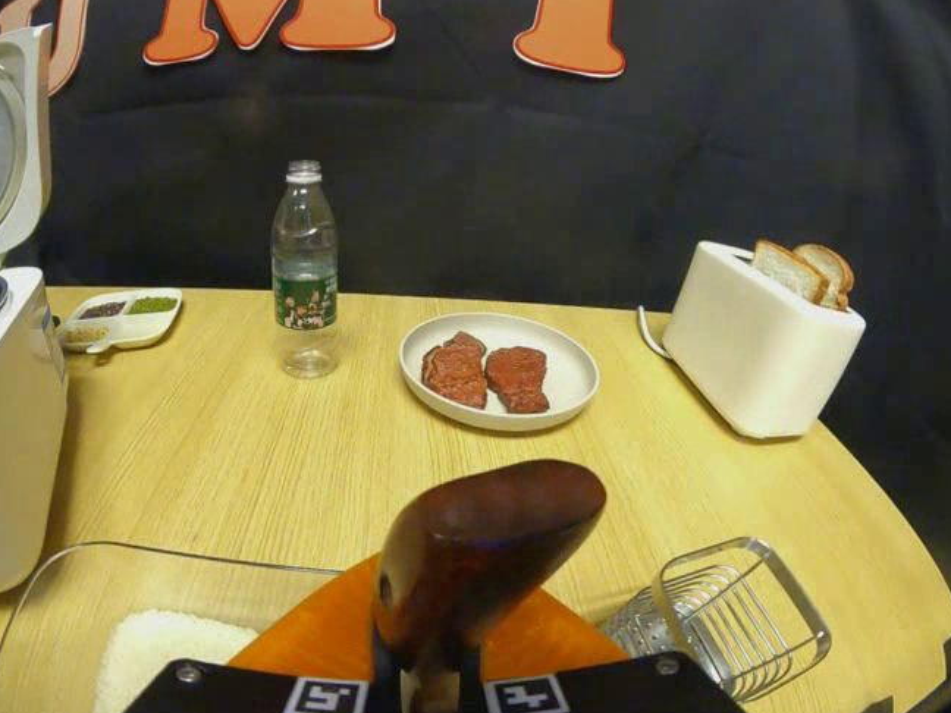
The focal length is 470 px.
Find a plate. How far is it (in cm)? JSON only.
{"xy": [505, 330], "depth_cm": 51.1}
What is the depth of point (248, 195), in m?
0.588
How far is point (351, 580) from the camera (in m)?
0.115
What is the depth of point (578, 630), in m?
0.089
